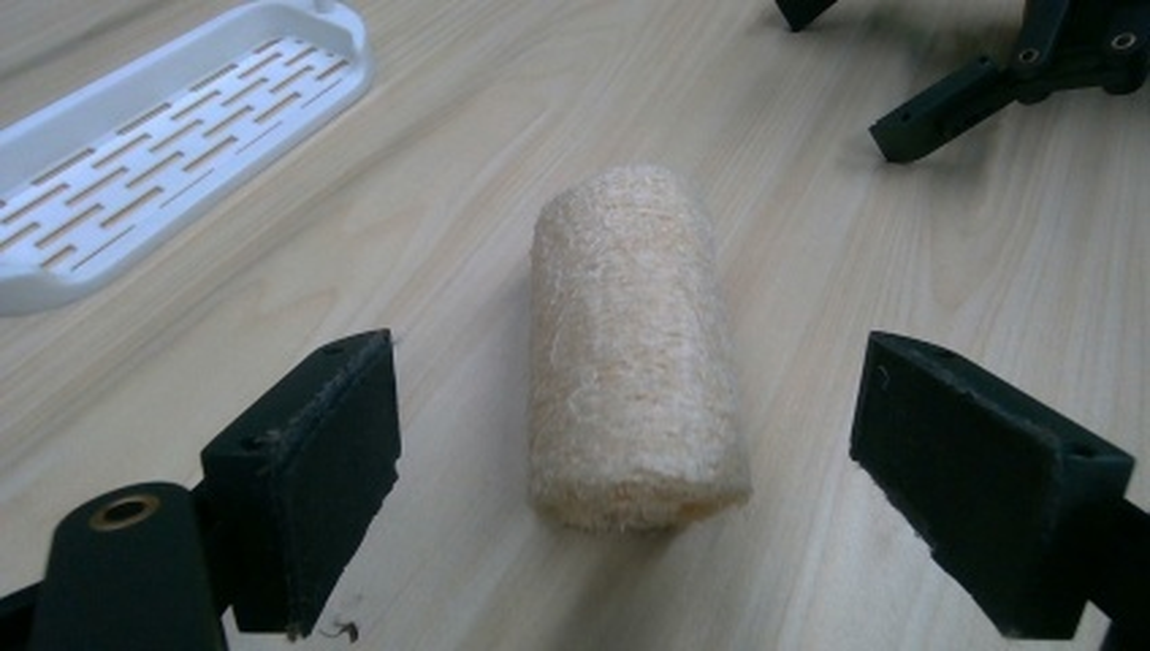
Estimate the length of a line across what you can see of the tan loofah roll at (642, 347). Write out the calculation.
Actual span ≈ 4.3 cm
Edge pixels: (532, 347), (728, 347)
Apparent span = 728 − 532 = 196 px
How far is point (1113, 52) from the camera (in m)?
0.176
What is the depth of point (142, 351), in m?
0.167
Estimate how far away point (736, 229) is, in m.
0.203
